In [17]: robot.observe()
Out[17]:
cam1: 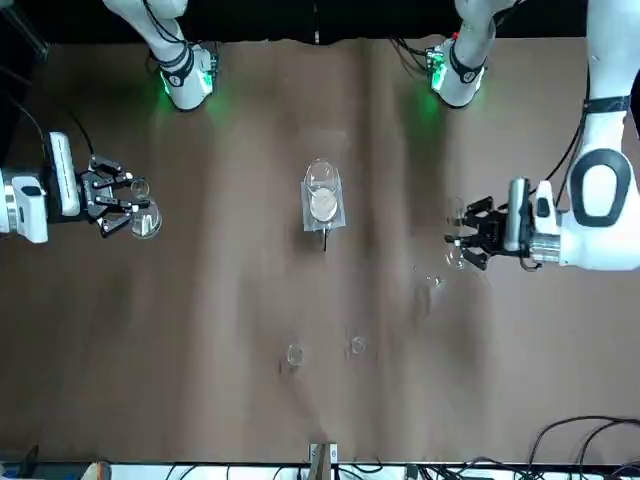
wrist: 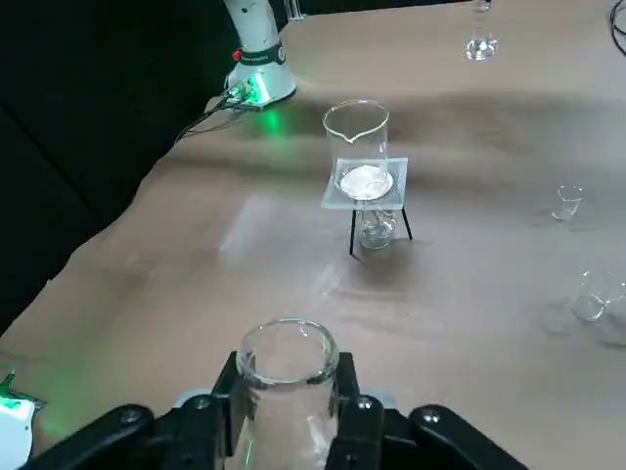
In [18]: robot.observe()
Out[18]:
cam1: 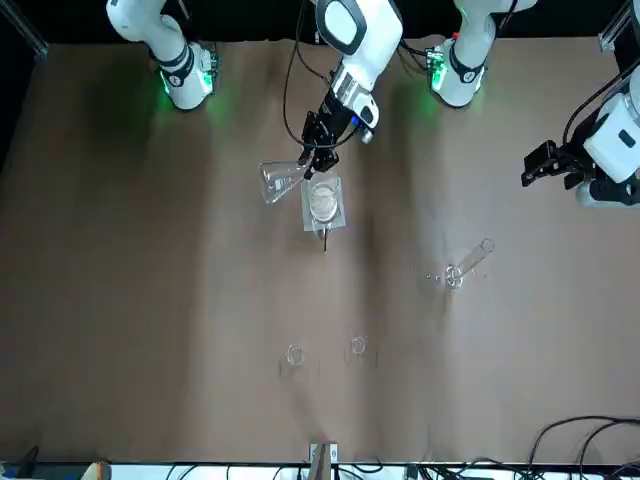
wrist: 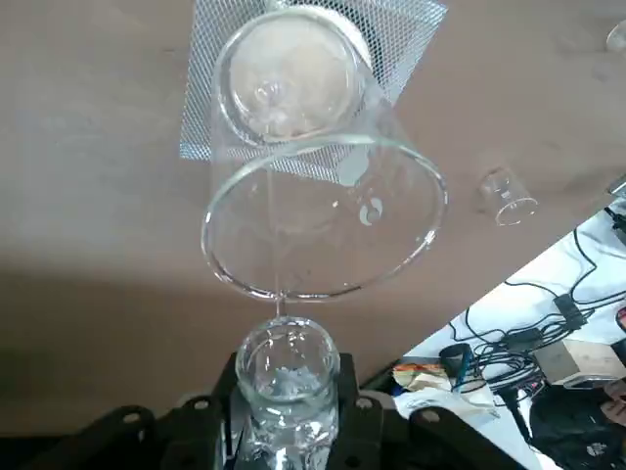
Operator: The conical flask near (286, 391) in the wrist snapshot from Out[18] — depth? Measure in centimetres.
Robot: Roughly 12.7 cm
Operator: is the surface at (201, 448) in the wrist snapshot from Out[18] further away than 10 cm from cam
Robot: No
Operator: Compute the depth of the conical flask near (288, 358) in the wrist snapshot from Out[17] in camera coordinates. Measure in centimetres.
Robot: Roughly 15.1 cm
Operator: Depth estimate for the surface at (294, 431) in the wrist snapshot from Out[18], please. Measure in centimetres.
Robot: Roughly 12.8 cm
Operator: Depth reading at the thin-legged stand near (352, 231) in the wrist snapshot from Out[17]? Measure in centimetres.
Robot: Roughly 66.7 cm
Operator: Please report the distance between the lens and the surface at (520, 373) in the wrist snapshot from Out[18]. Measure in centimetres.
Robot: Roughly 118.2 cm
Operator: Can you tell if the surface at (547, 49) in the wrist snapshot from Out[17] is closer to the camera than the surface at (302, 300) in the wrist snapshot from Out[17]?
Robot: No
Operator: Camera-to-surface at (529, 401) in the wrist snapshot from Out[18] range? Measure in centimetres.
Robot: Roughly 131.3 cm
